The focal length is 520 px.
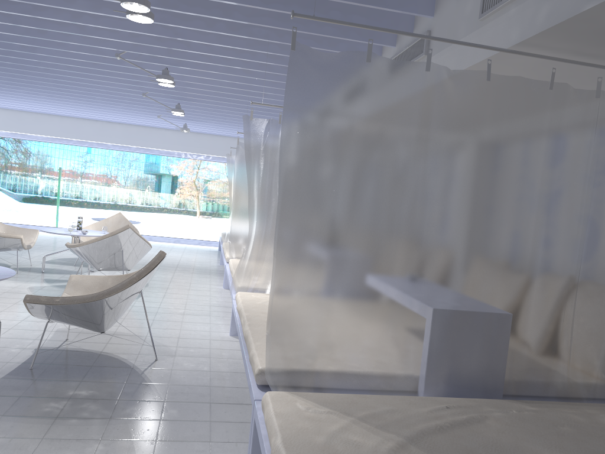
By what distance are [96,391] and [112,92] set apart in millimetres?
5760

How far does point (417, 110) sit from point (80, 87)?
6276 mm

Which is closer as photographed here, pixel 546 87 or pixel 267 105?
pixel 546 87

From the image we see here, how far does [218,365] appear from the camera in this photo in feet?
11.9

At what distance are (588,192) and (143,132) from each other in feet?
32.9

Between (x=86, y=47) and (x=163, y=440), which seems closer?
(x=163, y=440)

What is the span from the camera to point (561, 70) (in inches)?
107

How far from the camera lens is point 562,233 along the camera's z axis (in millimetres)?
2516

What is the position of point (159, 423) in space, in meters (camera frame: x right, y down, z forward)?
(-0.72, 0.99, 2.64)

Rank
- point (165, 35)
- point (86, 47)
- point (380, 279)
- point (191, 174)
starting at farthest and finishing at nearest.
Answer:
point (191, 174)
point (86, 47)
point (165, 35)
point (380, 279)

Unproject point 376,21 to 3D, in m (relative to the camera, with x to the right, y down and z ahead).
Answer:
(0.51, -1.43, 3.66)

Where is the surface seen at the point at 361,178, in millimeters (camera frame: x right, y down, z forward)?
(264, -216, 2327)

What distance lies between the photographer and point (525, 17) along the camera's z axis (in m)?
2.33

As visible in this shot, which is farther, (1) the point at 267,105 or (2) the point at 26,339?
(1) the point at 267,105

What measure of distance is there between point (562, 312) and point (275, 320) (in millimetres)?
1387

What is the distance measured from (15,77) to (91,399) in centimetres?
588

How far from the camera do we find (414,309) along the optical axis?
2.43m

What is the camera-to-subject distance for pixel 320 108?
225 centimetres

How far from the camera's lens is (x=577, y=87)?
301 cm

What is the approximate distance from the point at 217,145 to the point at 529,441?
1023 cm

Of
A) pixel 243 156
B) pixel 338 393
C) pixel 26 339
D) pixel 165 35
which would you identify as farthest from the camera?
pixel 243 156

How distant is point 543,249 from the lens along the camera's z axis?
2487 mm

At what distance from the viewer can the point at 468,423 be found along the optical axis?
1.99 m
